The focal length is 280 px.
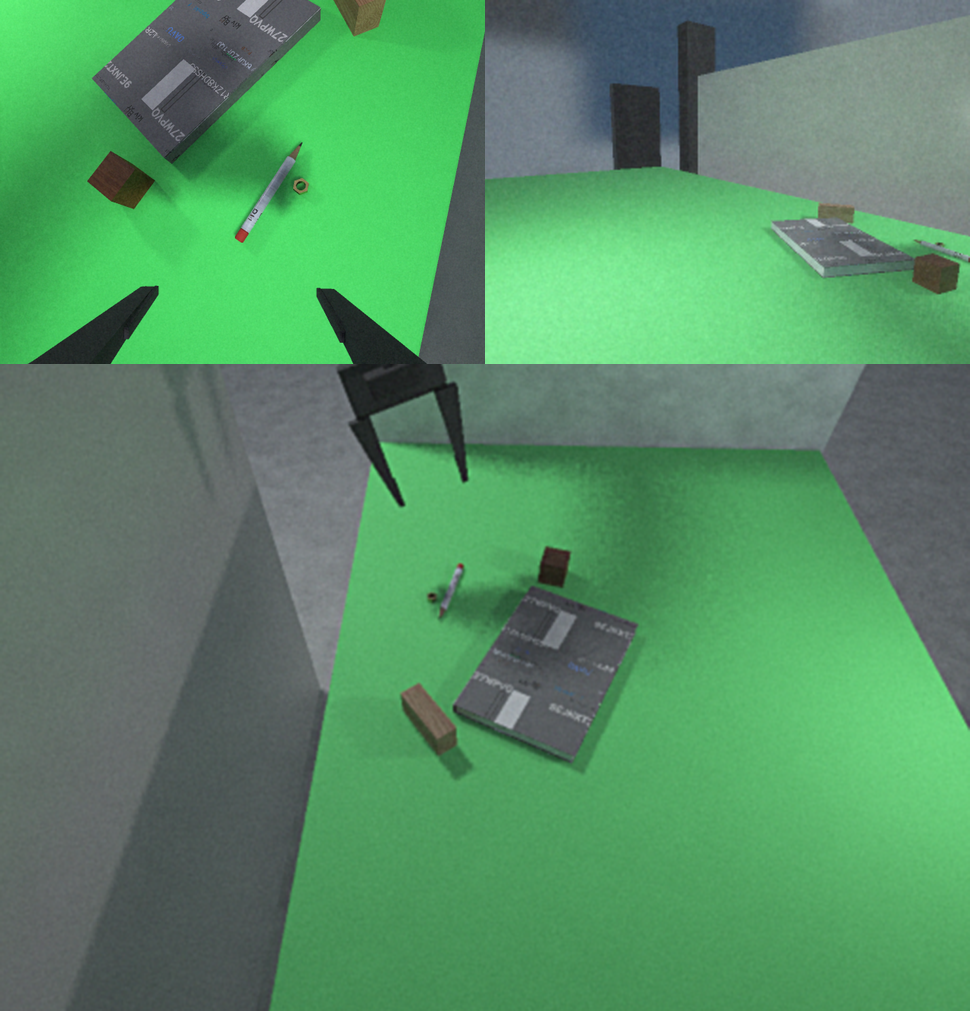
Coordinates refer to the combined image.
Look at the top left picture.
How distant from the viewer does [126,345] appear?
26.0cm

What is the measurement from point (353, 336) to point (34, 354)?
318 millimetres

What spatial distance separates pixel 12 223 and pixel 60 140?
11.0 centimetres

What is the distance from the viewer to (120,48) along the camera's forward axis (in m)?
0.373

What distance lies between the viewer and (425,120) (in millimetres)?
257

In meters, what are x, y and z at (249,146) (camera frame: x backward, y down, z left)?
(-0.290, -0.036, -0.007)

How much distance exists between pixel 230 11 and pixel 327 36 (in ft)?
0.372

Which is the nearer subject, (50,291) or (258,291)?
(258,291)

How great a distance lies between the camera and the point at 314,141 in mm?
276

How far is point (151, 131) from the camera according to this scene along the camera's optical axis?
0.302 meters

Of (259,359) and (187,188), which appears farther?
(187,188)

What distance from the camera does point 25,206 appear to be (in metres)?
0.332

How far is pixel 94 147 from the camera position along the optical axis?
335mm

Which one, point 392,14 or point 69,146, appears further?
point 69,146

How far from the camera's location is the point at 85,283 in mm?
287

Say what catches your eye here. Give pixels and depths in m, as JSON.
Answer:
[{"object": "cube", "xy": [120, 180], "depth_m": 0.268}, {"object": "pen", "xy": [267, 195], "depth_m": 0.261}, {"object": "book", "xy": [200, 64], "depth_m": 0.313}, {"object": "nut", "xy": [297, 183], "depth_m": 0.262}]

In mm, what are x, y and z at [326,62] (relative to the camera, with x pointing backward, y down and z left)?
(-298, -125, -88)

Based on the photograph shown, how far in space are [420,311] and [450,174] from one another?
0.377ft
